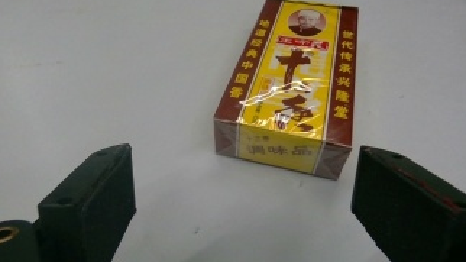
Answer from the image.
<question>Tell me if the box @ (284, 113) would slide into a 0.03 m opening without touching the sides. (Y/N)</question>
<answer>N</answer>
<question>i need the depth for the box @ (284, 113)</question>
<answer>Somewhere near 137 mm.</answer>
